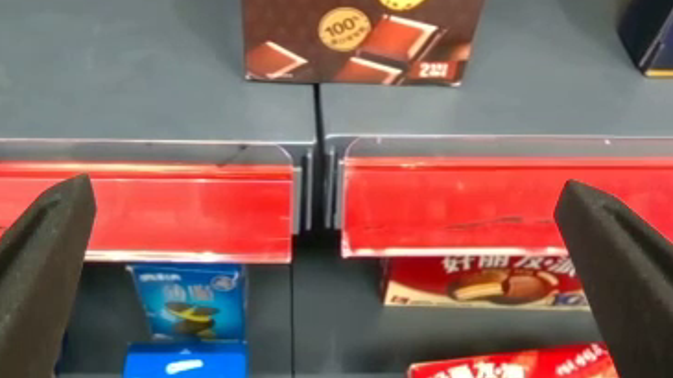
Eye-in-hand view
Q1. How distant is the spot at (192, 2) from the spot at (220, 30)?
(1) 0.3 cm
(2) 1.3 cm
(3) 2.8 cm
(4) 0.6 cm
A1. 3

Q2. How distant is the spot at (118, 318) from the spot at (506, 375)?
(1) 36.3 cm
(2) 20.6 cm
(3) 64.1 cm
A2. 1

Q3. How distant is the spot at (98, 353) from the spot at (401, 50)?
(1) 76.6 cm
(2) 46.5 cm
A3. 2

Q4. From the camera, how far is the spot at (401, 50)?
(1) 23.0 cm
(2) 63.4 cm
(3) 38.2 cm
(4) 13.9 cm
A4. 1

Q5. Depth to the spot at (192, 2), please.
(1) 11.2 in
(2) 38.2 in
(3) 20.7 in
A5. 1

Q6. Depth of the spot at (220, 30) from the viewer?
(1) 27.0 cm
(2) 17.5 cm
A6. 1

